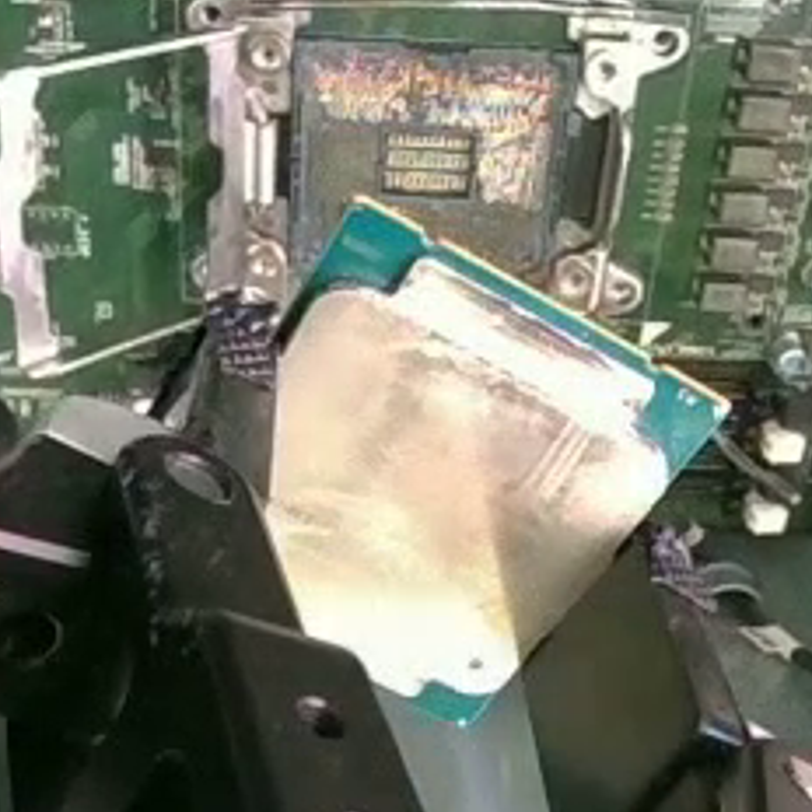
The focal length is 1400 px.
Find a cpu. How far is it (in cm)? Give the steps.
Position in the image: (449, 491)
Edges: (274, 370), (602, 572)
Span in pixels = √((602 − 274)² + (572 − 370)²) = 385 px
Physical span ≈ 4.1 cm
Depth = focal length × physical span / span in pixels = 1400 × 4.1 / 385 = 14.9 cm
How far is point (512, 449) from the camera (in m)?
0.14
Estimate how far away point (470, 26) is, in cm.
28.3
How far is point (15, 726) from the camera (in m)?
0.11
